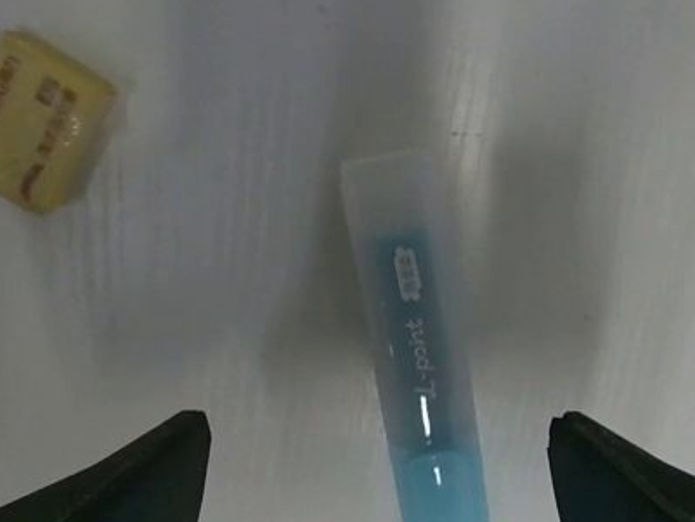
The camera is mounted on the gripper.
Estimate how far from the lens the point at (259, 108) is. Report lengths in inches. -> I'd say 6.2 inches.
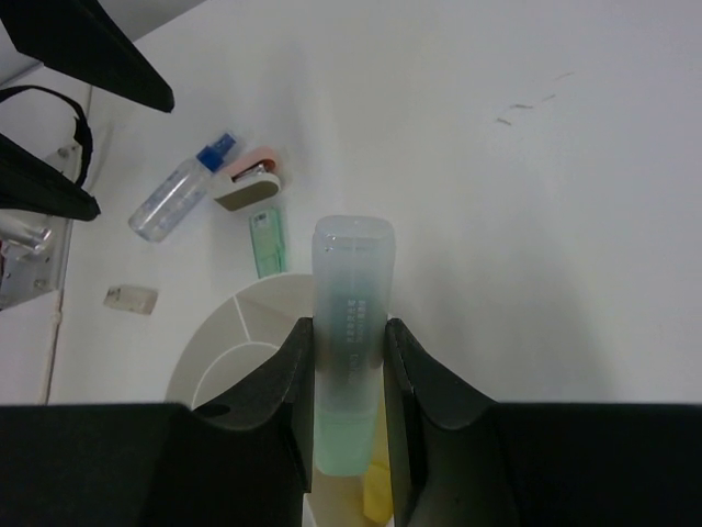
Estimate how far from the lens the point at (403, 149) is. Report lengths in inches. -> I'd say 14.0 inches.
